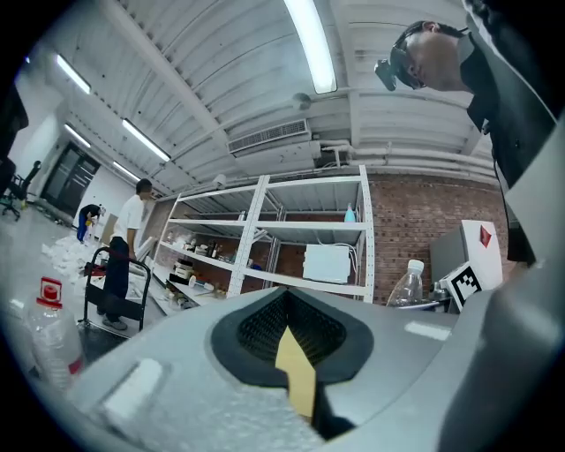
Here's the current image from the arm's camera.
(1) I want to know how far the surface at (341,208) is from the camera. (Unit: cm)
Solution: Depth: 150cm.
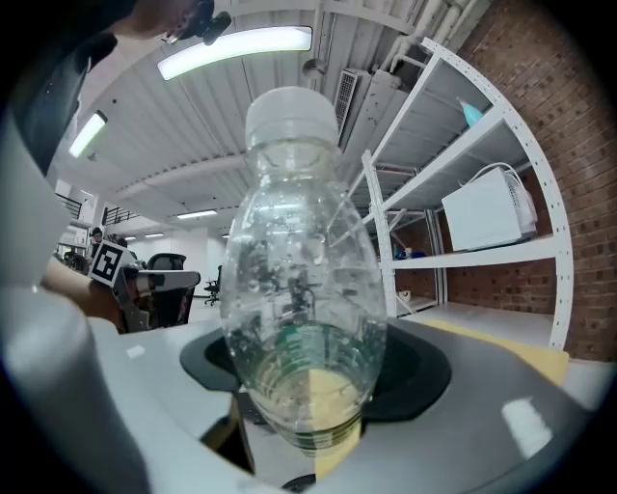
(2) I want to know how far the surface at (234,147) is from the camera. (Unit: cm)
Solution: Depth: 184cm.
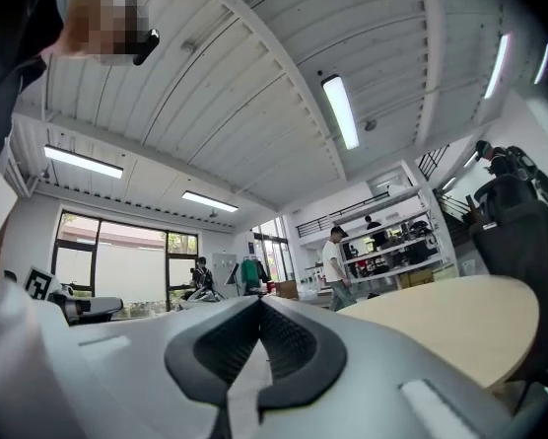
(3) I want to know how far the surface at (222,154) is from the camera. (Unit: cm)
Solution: Depth: 205cm.
